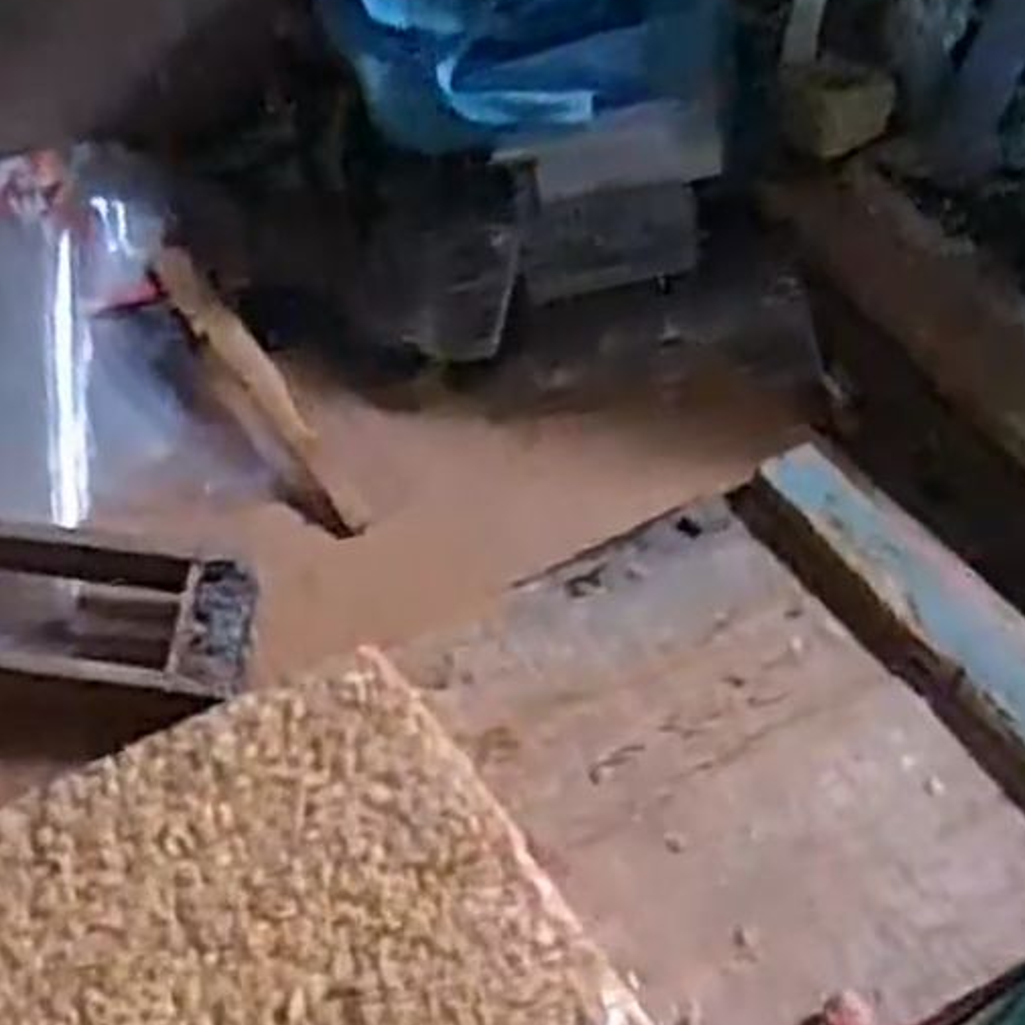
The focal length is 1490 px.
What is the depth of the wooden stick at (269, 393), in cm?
85.9
